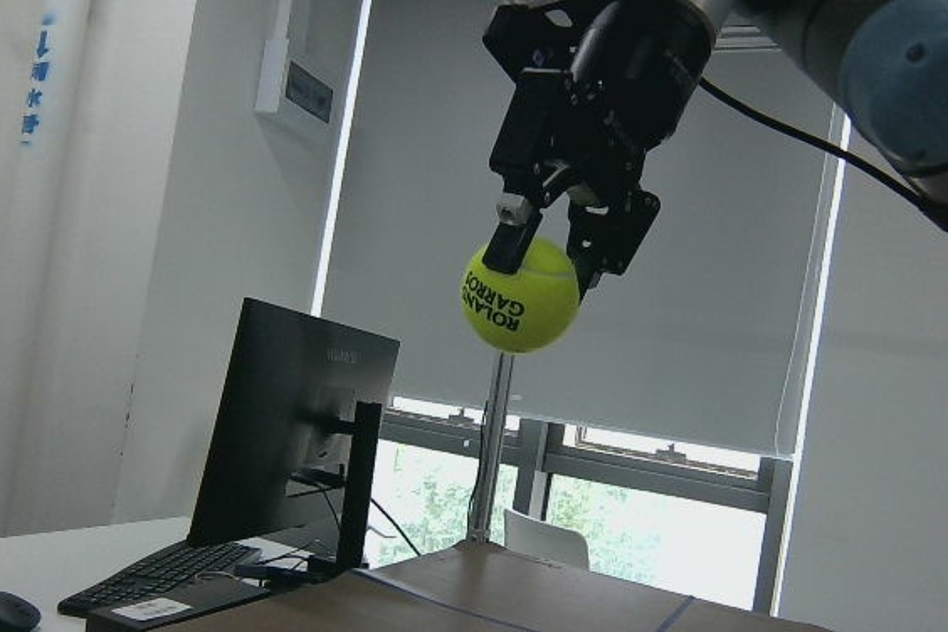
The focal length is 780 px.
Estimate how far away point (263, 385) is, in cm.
100.7
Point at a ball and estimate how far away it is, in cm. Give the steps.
Pixel: (520, 313)
Edge pixels: (462, 306), (577, 287)
Size in the image = sqrt((577 - 462)**2 + (306 - 287)**2) = 117 px
True size ~ 6.3 cm
Depth = focal length * true size / size in the image = 780 * 6.3 / 117 = 42.0 cm
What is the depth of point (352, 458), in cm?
118.2
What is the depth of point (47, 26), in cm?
212.2
